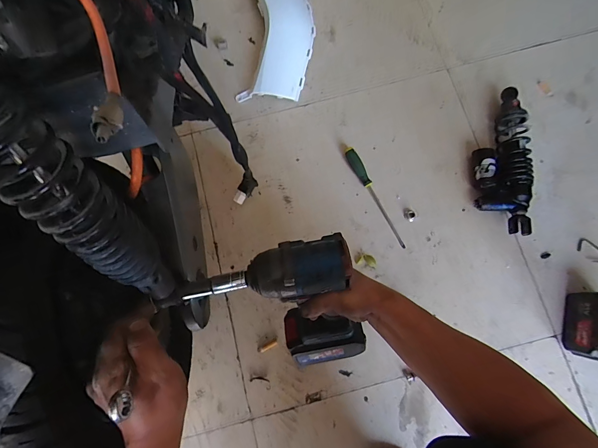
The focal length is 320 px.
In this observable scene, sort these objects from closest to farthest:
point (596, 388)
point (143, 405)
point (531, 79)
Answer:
point (143, 405) < point (596, 388) < point (531, 79)

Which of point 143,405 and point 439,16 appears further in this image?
point 439,16

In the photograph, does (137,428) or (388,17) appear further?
(388,17)

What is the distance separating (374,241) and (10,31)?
1.953 ft

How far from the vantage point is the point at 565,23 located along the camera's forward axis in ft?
1.965

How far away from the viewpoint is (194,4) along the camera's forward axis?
30.67 inches

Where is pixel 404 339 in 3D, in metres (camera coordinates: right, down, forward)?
(0.130, 0.143, 0.397)

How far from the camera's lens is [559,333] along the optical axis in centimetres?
60.8

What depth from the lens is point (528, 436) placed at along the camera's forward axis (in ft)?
1.091

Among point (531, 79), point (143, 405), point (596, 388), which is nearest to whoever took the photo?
point (143, 405)

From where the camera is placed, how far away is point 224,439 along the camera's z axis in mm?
587

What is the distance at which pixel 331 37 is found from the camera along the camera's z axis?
747 millimetres

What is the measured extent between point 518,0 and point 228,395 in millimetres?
1059

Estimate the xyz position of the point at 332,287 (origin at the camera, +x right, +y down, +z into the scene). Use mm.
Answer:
(37, 71, 358)

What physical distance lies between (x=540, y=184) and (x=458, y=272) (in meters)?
0.247

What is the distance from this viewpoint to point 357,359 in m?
0.609

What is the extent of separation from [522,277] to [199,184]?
0.680 m

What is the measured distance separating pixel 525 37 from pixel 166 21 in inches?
32.06

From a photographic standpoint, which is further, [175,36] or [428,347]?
[428,347]

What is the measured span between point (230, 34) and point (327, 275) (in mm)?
687

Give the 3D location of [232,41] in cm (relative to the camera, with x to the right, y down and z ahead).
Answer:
(-15.8, -43.5, 76.4)

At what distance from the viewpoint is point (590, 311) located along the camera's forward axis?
22.13 inches

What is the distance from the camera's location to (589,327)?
0.551 meters
